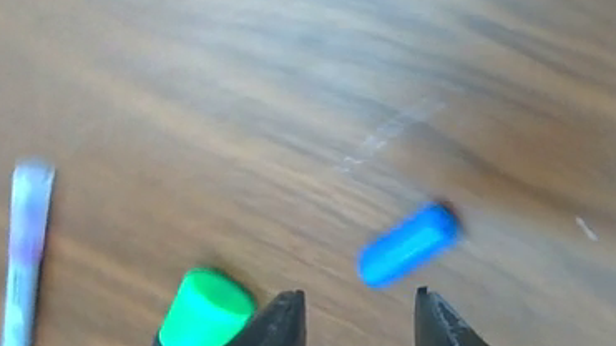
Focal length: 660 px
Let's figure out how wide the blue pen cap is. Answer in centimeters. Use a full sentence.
To fit around the blue pen cap, the fingers should spread 1.3 cm.
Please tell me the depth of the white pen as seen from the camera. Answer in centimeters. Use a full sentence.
The depth of the white pen is 23.5 cm.
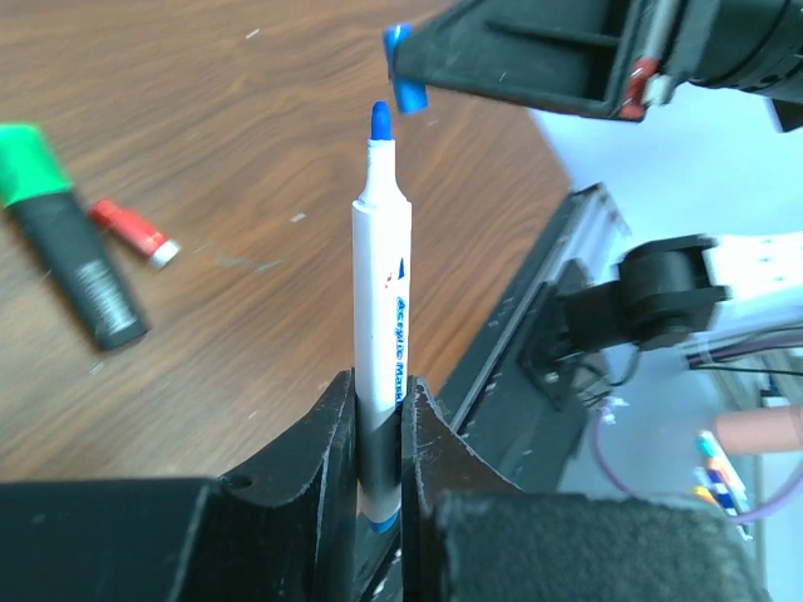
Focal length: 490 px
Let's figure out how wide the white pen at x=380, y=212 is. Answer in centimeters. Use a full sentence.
To fit around the white pen at x=380, y=212, the fingers should spread 1.2 cm.
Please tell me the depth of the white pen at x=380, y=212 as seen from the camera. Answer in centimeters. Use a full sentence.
The depth of the white pen at x=380, y=212 is 9.7 cm.
